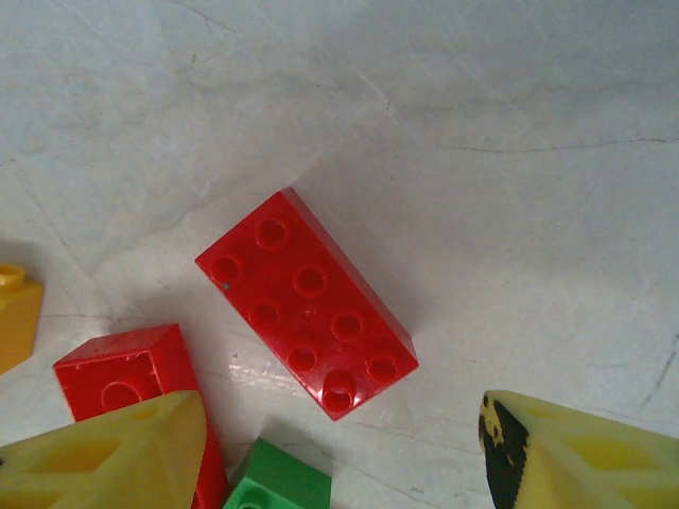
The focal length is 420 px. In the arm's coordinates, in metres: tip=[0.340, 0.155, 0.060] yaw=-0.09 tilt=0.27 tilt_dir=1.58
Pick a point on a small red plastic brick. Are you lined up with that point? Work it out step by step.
Small red plastic brick: pixel (279, 267)
Spot straight below the gripper: (343, 363)
Gap right in the picture ~ -0.017 m
Gap up in the picture ~ 0.029 m
Picture right, in the arm's axes = (cos(yaw), sin(yaw)) = (cos(-0.09), sin(-0.09)) = (0.996, -0.090)
Picture up, in the arm's axes = (-sin(yaw), cos(yaw)) = (0.090, 0.996)
Move = gap right * picture right + gap up * picture up = -0.017 * (0.996, -0.090) + 0.029 * (0.090, 0.996) = (-0.014, 0.030) m
Target = tip + move = (0.340, 0.155) + (-0.014, 0.030) = (0.326, 0.185) m
Length of the move = sqrt((-0.014)**2 + 0.030**2) = 0.033 m
Lined up (within 0.02 m)? 0.033 >= 0.02, so no
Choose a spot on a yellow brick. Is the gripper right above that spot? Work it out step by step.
Yellow brick: pixel (19, 294)
Spot straight below the gripper: (343, 363)
Gap right in the picture ~ -0.102 m
Gap up in the picture ~ 0.017 m
Picture right, in the arm's axes = (cos(yaw), sin(yaw)) = (cos(-0.09), sin(-0.09)) = (0.996, -0.090)
Picture up, in the arm's axes = (-sin(yaw), cos(yaw)) = (0.090, 0.996)
Move = gap right * picture right + gap up * picture up = -0.102 * (0.996, -0.090) + 0.017 * (0.090, 0.996) = (-0.100, 0.026) m
Target = tip + move = (0.340, 0.155) + (-0.100, 0.026) = (0.240, 0.181) m
Length of the move = sqrt((-0.100)**2 + 0.026**2) = 0.103 m
Lined up (within 0.02 m)? 0.103 >= 0.02, so no
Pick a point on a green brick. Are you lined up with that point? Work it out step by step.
Green brick: pixel (274, 481)
Spot straight below the gripper: (343, 363)
Gap right in the picture ~ -0.023 m
Gap up in the picture ~ -0.045 m
Picture right, in the arm's axes = (cos(yaw), sin(yaw)) = (cos(-0.09), sin(-0.09)) = (0.996, -0.090)
Picture up, in the arm's axes = (-sin(yaw), cos(yaw)) = (0.090, 0.996)
Move = gap right * picture right + gap up * picture up = -0.023 * (0.996, -0.090) + (-0.045) * (0.090, 0.996) = (-0.027, -0.043) m
Target = tip + move = (0.340, 0.155) + (-0.027, -0.043) = (0.313, 0.112) m
Length of the move = sqrt((-0.027)**2 + (-0.043)**2) = 0.051 m
Lined up (within 0.02 m)? 0.051 >= 0.02, so no
